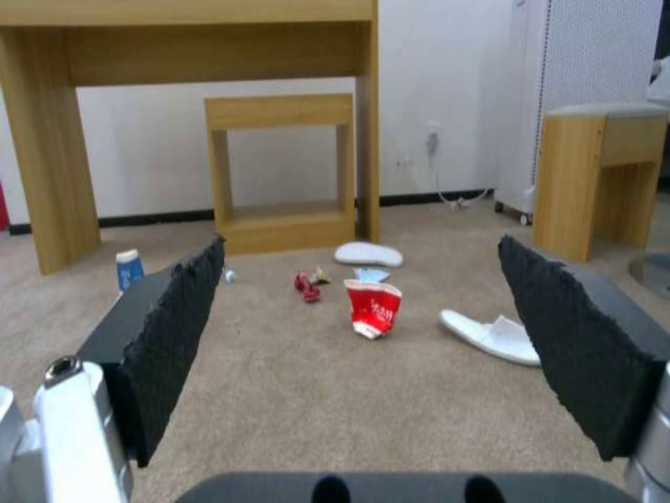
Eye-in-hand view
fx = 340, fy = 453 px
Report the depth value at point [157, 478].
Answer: 0.54 m
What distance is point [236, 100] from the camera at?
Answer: 1.32 m
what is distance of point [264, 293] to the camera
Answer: 1.11 m
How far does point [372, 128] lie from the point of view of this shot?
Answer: 1.38 m
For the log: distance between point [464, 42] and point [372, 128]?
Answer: 1.05 m
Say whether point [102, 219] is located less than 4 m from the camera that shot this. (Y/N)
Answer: Y
